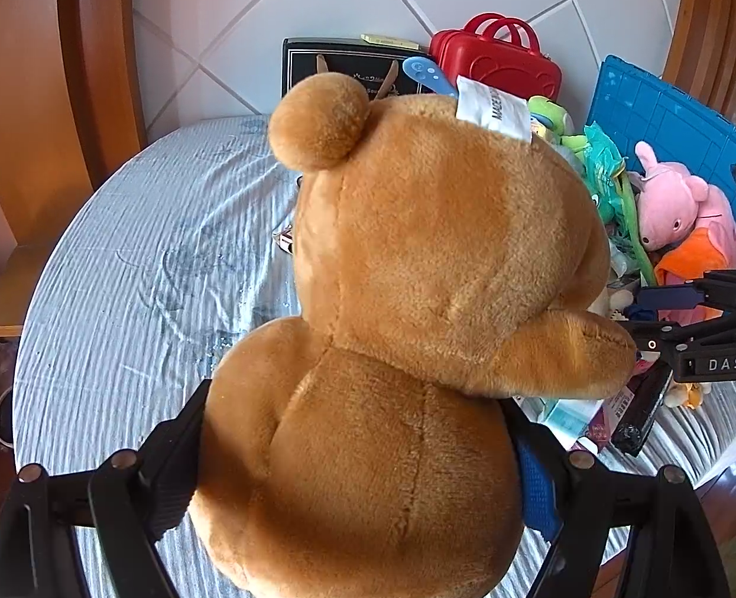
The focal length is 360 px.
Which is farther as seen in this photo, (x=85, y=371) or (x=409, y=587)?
(x=85, y=371)

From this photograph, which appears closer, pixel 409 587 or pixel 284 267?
pixel 409 587

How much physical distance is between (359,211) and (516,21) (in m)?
0.765

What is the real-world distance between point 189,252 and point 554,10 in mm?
994

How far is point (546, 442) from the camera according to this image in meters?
0.084

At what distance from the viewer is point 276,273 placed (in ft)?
1.236

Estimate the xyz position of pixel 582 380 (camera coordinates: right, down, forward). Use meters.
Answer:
(0.058, 0.022, 0.084)

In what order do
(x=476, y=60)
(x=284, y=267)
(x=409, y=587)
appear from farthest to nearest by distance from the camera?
(x=476, y=60) > (x=284, y=267) > (x=409, y=587)

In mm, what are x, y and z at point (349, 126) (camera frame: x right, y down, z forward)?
(-4, -43, 83)

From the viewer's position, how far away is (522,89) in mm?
610

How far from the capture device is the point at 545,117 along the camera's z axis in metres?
0.486

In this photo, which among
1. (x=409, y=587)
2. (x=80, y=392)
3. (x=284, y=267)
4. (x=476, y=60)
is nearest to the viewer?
(x=409, y=587)

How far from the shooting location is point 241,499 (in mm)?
79

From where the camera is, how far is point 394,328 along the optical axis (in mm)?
90

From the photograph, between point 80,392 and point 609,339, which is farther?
point 80,392

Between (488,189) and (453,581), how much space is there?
3.86 inches

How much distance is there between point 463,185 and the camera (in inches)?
3.23

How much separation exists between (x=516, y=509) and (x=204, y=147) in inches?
26.78

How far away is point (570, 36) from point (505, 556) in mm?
1097

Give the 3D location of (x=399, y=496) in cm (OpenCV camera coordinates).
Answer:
(0.8, 4.6, 7.6)

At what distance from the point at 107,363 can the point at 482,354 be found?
0.330 metres

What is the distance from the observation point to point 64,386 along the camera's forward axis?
24.3 centimetres

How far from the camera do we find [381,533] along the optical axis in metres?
0.073
